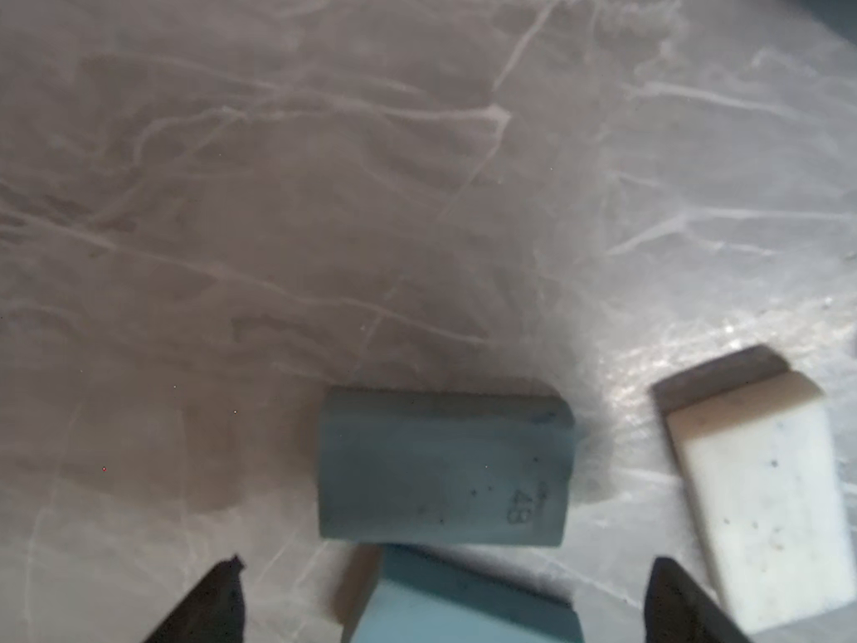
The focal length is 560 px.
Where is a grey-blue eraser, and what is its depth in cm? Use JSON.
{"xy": [463, 641], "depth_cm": 10.8}
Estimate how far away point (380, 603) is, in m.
0.105
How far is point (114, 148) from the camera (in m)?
0.088
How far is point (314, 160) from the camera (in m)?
0.089
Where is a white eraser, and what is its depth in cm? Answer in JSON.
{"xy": [751, 440], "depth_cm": 9.4}
